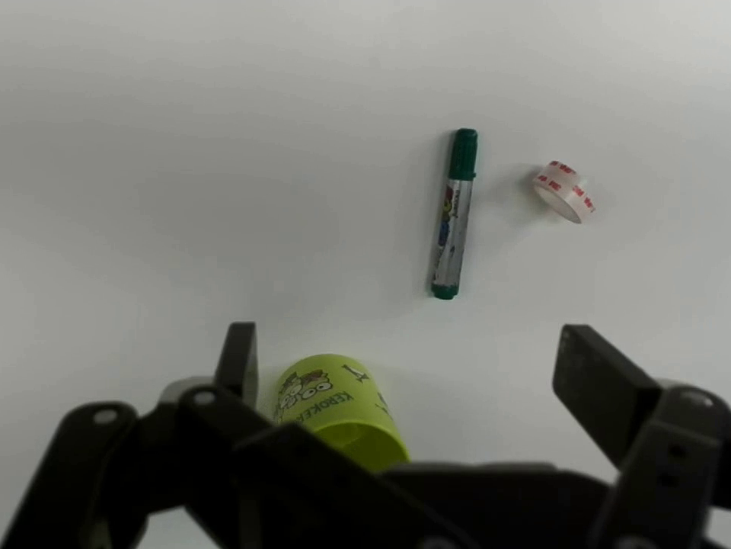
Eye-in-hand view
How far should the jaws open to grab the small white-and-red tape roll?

0.043 m

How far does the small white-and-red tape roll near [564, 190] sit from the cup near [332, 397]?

0.202 m

